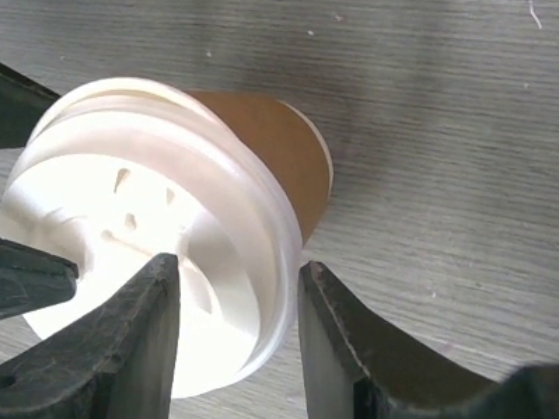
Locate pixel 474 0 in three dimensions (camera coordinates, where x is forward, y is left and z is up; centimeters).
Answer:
(20.6, -6.5, 7.0)

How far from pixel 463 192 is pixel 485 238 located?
19 millimetres

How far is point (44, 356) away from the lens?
0.085m

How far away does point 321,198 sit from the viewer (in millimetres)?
219

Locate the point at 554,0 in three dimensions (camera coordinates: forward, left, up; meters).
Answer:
(0.198, -0.088, 0.067)

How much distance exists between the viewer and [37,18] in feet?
0.904

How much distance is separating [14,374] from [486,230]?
0.185 m

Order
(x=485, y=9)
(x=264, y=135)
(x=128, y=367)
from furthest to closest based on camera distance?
(x=485, y=9) > (x=264, y=135) > (x=128, y=367)

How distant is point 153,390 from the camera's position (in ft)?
0.339

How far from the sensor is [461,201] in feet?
0.738

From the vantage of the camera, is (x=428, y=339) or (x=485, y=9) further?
(x=428, y=339)

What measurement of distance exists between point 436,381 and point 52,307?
12.5cm

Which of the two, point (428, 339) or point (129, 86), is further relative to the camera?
point (428, 339)

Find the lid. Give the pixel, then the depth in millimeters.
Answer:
(145, 222), 148 millimeters

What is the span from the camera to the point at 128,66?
0.263 meters

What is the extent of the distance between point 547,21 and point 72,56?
7.75 inches

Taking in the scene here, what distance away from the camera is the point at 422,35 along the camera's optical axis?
0.706ft

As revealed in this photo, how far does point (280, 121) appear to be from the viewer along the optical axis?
0.207 m
